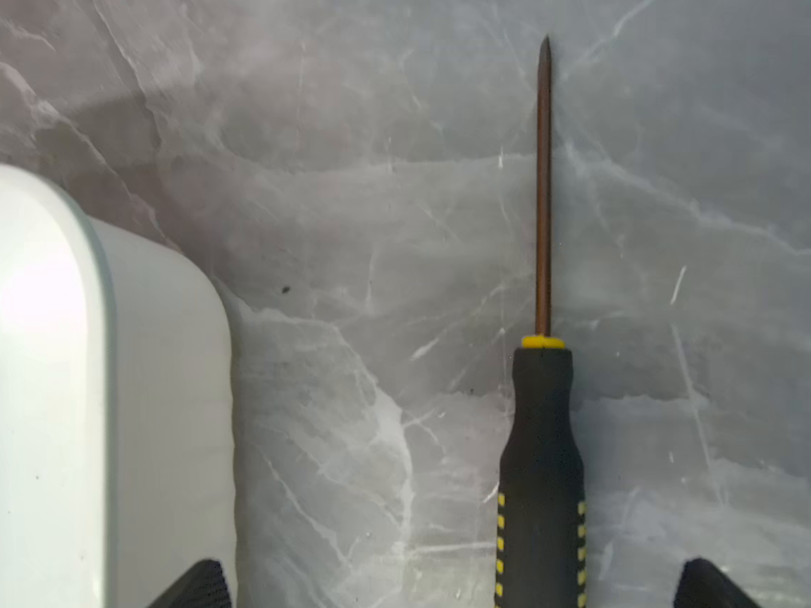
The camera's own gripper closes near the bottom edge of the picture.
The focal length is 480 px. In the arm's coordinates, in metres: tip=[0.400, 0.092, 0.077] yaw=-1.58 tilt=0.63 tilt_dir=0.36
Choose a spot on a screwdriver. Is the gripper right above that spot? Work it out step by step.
Screwdriver: pixel (539, 548)
Where the gripper would land: (496, 522)
Gap right in the picture ≈ 0.012 m
Gap up in the picture ≈ -0.005 m
Picture right, in the arm's axes = (cos(yaw), sin(yaw)) = (cos(-1.58), sin(-1.58)) = (-0.009, -1.000)
Picture up, in the arm's axes = (-sin(yaw), cos(yaw)) = (1.000, -0.009)
Move = gap right * picture right + gap up * picture up = 0.012 * (-0.009, -1.000) + (-0.005) * (1.000, -0.009) = (-0.005, -0.012) m
Goal = tip + move = (0.400, 0.092) + (-0.005, -0.012) = (0.395, 0.080) m
Distance to move = sqrt((-0.005)^2 + (-0.012)^2) = 0.013 m
Lined up (within 0.02 m)? 0.013 < 0.02, so yes
